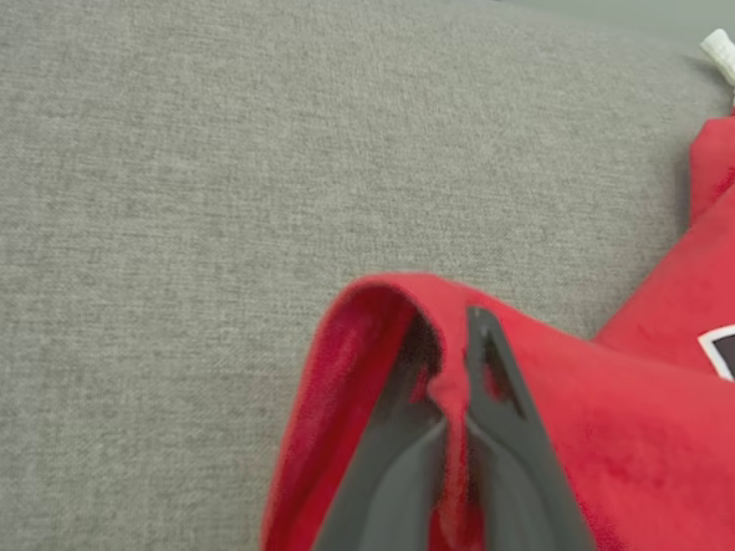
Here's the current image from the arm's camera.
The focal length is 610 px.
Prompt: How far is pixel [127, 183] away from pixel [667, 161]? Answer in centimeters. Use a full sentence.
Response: Between pixel [127, 183] and pixel [667, 161], the distance is 18.6 cm.

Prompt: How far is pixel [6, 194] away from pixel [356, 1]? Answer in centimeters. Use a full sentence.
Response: Between pixel [6, 194] and pixel [356, 1], the distance is 14.9 cm.

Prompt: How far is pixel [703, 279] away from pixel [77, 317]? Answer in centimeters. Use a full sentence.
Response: Between pixel [703, 279] and pixel [77, 317], the distance is 15.8 cm.

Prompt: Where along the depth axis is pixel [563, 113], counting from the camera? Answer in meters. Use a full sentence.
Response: Pixel [563, 113] appears at a camera distance of 0.226 m.

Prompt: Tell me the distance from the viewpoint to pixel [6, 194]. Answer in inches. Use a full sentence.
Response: From where the picture was taken, pixel [6, 194] is about 6.1 in away.

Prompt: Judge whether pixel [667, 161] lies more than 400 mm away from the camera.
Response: No

